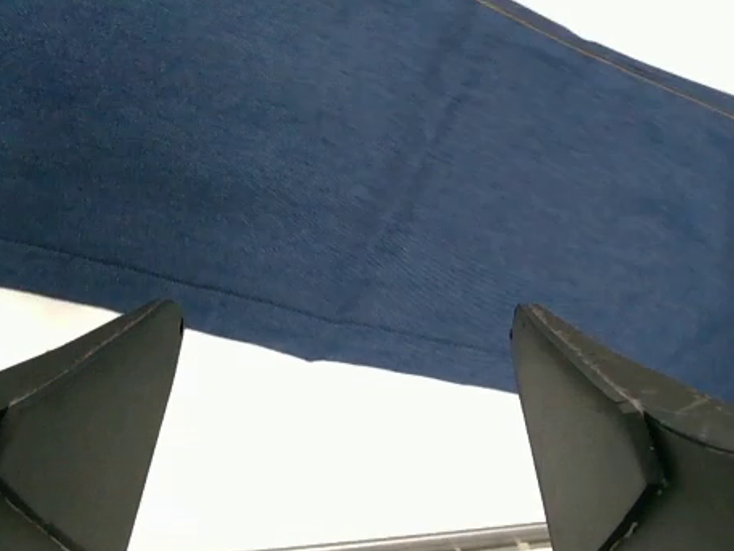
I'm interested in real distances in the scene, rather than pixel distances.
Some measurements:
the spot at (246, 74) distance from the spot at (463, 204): 11.7 cm
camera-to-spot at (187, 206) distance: 24.4 cm
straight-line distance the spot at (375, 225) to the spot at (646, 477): 20.9 cm
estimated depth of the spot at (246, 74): 22.4 cm
